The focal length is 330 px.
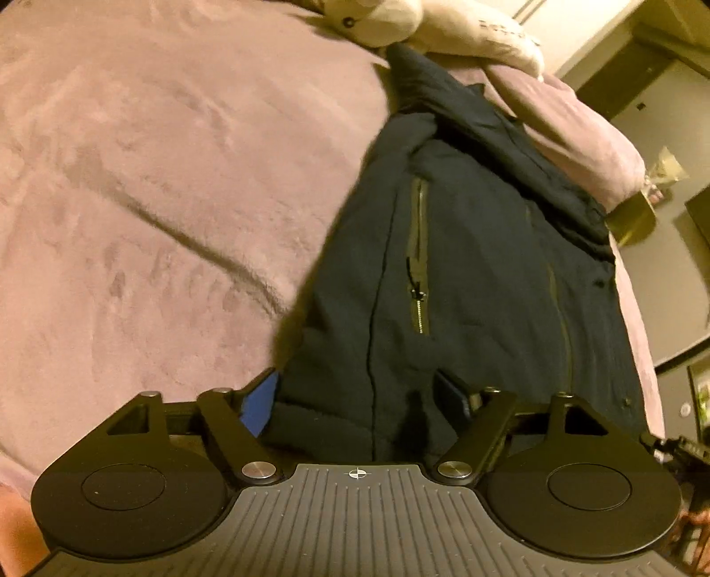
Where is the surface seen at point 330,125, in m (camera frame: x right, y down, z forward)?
(-0.024, -0.154, 0.284)

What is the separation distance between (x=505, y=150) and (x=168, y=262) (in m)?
0.429

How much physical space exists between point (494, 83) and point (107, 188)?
2.581ft

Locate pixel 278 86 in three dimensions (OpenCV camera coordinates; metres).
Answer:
(-0.078, -0.204, 0.281)

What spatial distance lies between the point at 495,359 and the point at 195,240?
0.609 feet

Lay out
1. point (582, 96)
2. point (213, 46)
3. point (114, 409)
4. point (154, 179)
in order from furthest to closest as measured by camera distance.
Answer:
point (582, 96) > point (213, 46) > point (154, 179) > point (114, 409)

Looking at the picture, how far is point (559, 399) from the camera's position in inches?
3.29

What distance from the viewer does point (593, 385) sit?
0.798ft

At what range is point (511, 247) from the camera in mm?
281

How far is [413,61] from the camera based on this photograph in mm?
395

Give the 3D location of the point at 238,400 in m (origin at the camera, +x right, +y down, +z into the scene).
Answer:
(-0.037, 0.035, 0.097)

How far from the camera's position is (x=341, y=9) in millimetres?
440

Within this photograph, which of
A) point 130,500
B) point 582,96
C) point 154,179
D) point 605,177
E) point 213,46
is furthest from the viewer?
point 582,96

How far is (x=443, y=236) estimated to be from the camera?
23.4cm

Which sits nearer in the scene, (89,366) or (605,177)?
(89,366)

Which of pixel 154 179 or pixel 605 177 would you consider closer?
pixel 154 179

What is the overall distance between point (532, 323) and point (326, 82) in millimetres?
338

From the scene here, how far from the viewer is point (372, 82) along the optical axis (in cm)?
41.2

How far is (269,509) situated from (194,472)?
0.061 feet

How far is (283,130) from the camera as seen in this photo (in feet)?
0.806

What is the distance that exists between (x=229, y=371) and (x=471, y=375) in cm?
12.6

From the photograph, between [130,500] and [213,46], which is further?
[213,46]

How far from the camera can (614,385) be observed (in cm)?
26.0
